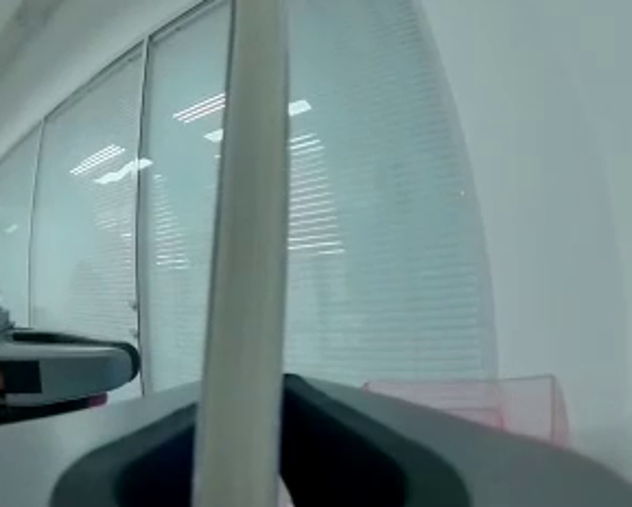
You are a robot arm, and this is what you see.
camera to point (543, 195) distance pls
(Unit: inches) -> 24.8
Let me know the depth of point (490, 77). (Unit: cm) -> 67.2
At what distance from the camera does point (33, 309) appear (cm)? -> 149.7
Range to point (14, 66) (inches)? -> 84.2
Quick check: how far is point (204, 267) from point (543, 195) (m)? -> 0.916
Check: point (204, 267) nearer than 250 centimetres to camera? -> Yes
